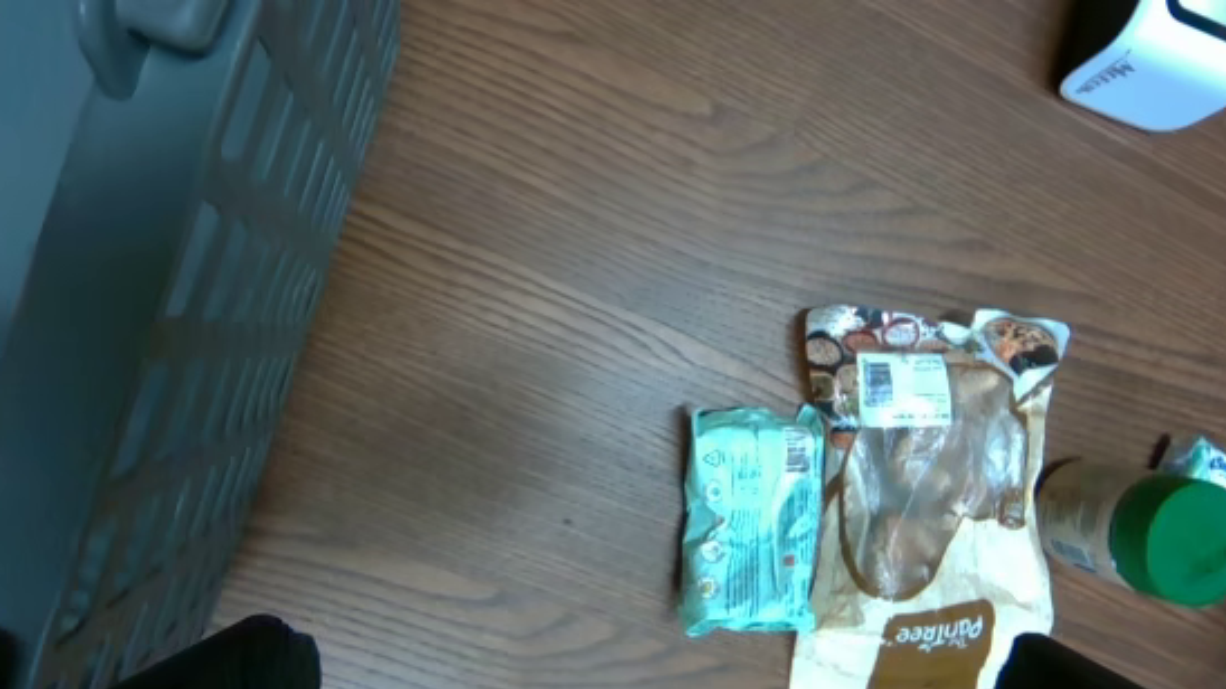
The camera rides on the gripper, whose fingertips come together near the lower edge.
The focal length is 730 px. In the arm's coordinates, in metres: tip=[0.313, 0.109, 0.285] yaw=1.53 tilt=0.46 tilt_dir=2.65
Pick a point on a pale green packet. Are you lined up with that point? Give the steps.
Pale green packet: pixel (757, 448)
Going straight down, the gripper lands at: (533, 446)
Error right in the image: about 0.115 m
Error up in the image: about 0.000 m
Image right, in the arm's axes = (cos(yaw), sin(yaw)) = (cos(1.53), sin(1.53)) = (0.041, 0.999)
Image up, in the arm's axes = (-sin(yaw), cos(yaw)) = (-0.999, 0.041)
Move = error right * image right + error up * image up = 0.115 * (0.041, 0.999) + 0.000 * (-0.999, 0.041) = (0.005, 0.115) m
Goal = tip + move = (0.313, 0.109) + (0.005, 0.115) = (0.318, 0.224) m
Length of the move = sqrt(0.005^2 + 0.115^2) = 0.115 m
Lined up (within 0.02 m)? 0.115 >= 0.02, so no
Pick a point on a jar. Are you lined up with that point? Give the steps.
Jar: pixel (1151, 529)
Going straight down, the gripper lands at: (533, 446)
Error right in the image: about 0.302 m
Error up in the image: about -0.038 m
Image right, in the arm's axes = (cos(yaw), sin(yaw)) = (cos(1.53), sin(1.53)) = (0.041, 0.999)
Image up, in the arm's axes = (-sin(yaw), cos(yaw)) = (-0.999, 0.041)
Move = error right * image right + error up * image up = 0.302 * (0.041, 0.999) + (-0.038) * (-0.999, 0.041) = (0.050, 0.300) m
Goal = tip + move = (0.313, 0.109) + (0.050, 0.300) = (0.363, 0.409) m
Length of the move = sqrt(0.050^2 + 0.300^2) = 0.304 m
Lined up (within 0.02 m)? 0.304 >= 0.02, so no
